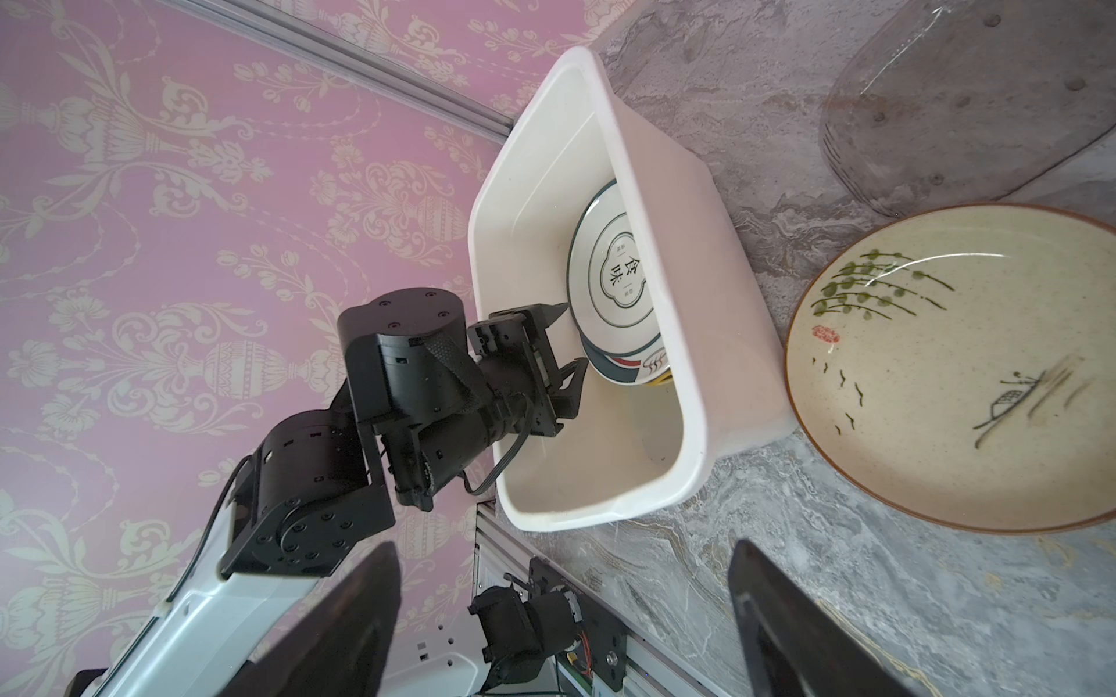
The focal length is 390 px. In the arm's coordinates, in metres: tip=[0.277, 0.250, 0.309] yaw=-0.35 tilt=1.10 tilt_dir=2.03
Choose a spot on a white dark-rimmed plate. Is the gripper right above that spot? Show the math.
White dark-rimmed plate: pixel (616, 283)
Spot straight below the gripper: (909, 471)
Gap right in the image ≈ -0.219 m
Gap up in the image ≈ 0.174 m
Image right, in the arm's axes = (cos(yaw), sin(yaw)) = (cos(-0.35), sin(-0.35)) = (0.939, -0.343)
Image up, in the arm's axes = (-sin(yaw), cos(yaw)) = (0.343, 0.939)
Move = gap right × image right + gap up × image up = -0.219 × (0.939, -0.343) + 0.174 × (0.343, 0.939) = (-0.146, 0.239) m
New position = tip + move = (0.277, 0.250) + (-0.146, 0.239) = (0.131, 0.489) m
Distance to move = √((-0.146)² + 0.239²) = 0.280 m
Lined up (within 0.02 m)? 0.280 ≥ 0.02, so no
